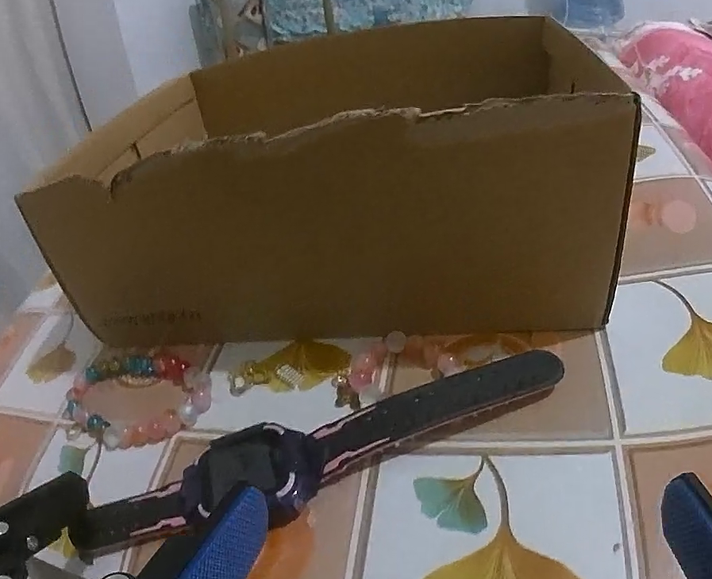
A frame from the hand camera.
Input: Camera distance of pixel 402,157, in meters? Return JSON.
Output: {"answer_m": 0.171}
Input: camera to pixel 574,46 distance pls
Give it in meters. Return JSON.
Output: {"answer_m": 0.221}
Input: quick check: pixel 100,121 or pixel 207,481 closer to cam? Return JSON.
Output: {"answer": "pixel 207,481"}
